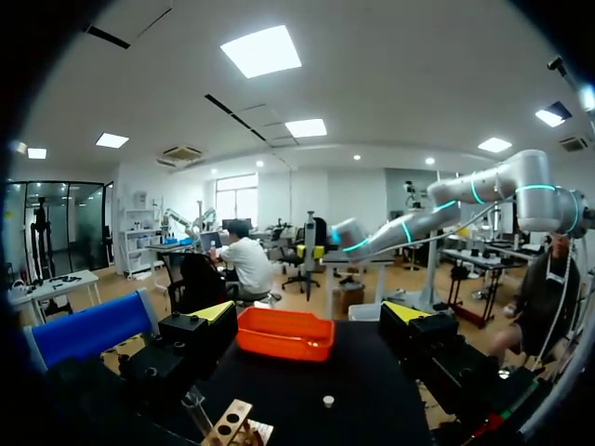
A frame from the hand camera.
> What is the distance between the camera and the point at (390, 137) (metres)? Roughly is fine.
approx. 3.2 m
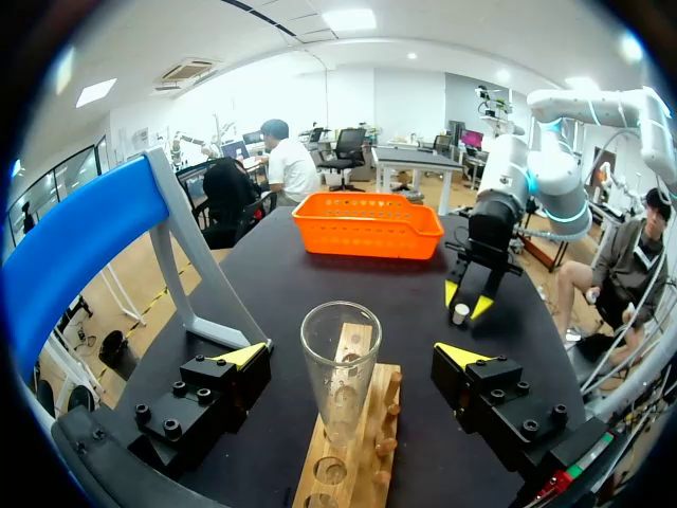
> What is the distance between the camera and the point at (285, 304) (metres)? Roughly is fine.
approx. 0.3 m
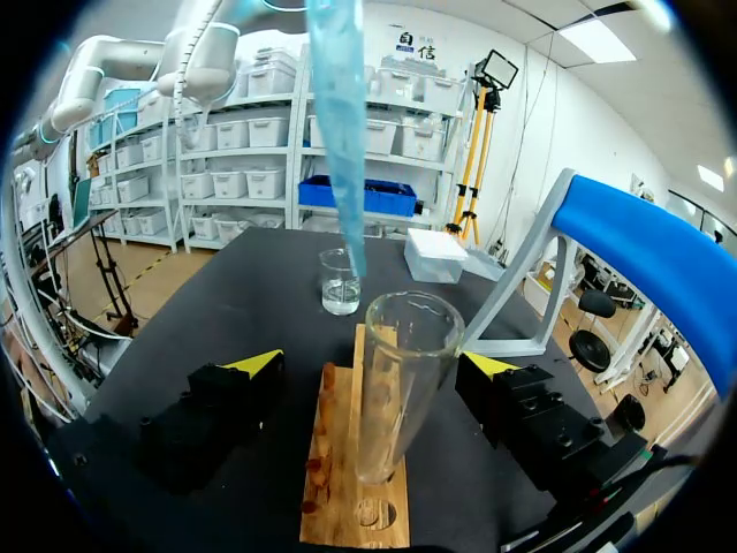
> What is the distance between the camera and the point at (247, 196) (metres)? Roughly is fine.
approx. 1.8 m
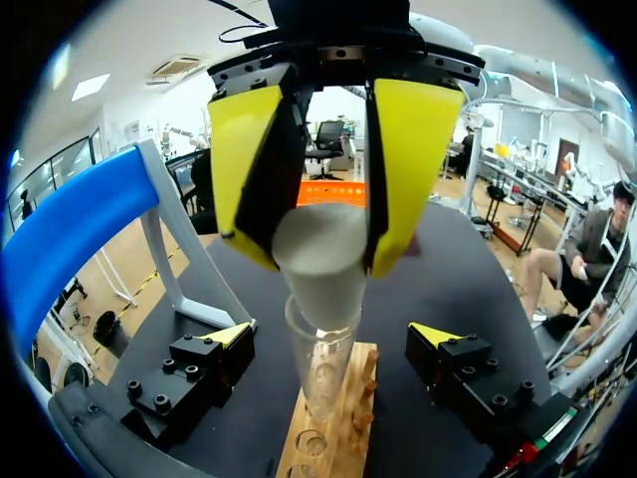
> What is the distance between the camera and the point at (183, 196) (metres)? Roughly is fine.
approx. 1.1 m
